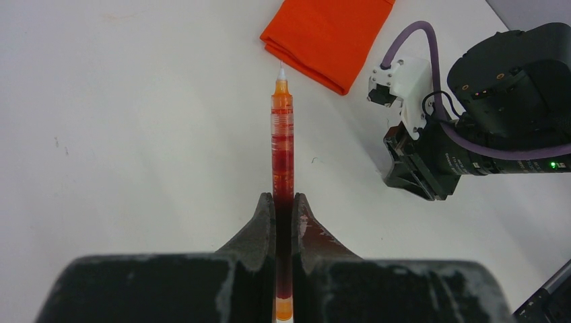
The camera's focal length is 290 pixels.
Prompt: So how far is the surface at (528, 40) from the surface at (33, 113)?
[A] 11.6 inches
[B] 19.1 inches
Response: B

Prompt: Do you think the surface at (33, 113) or the surface at (547, 257) is closer to the camera?
[A] the surface at (33, 113)
[B] the surface at (547, 257)
Response: A

Prompt: Tell me the distance from the viewpoint to the surface at (225, 128).
[A] 23.9 inches
[B] 15.0 inches
Response: B

Prompt: Is it the surface at (528, 40) or the surface at (38, 95) that's farther from the camera?
[A] the surface at (528, 40)
[B] the surface at (38, 95)
Response: B

Prompt: What's the range from the camera to the surface at (454, 78)?
[A] 4.9 inches
[B] 8.5 inches
Response: B

Prompt: For this image, determine the depth of the surface at (86, 89).
[A] 9.2 inches
[B] 14.2 inches
[C] 33.2 inches
[D] 21.7 inches
Response: B

Prompt: What's the distance between the surface at (454, 78) and the surface at (38, 95)?
[A] 17.6 inches
[B] 26.0 inches
Response: A

